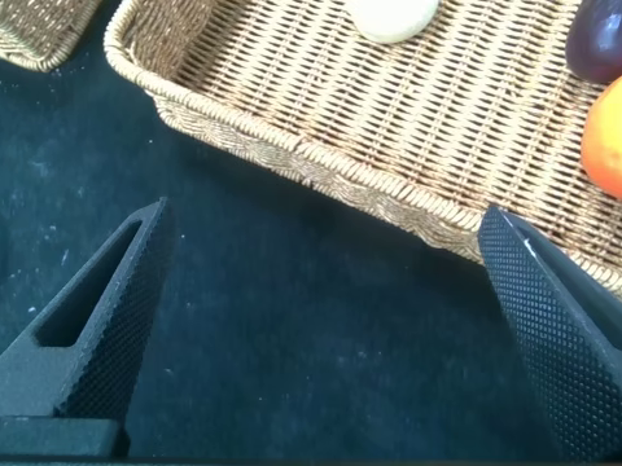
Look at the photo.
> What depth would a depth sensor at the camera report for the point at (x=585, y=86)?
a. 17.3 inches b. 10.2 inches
b
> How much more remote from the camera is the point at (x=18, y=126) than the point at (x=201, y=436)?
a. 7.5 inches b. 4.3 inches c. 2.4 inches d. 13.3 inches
c
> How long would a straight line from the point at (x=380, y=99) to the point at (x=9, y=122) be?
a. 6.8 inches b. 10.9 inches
b
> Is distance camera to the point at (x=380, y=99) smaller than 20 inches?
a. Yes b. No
a
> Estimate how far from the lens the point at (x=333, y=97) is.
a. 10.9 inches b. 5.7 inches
a
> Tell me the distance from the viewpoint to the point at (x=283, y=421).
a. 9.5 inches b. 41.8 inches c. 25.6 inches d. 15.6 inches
a
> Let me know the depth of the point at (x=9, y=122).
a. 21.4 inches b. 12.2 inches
b
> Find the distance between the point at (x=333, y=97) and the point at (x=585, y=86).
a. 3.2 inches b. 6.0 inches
b
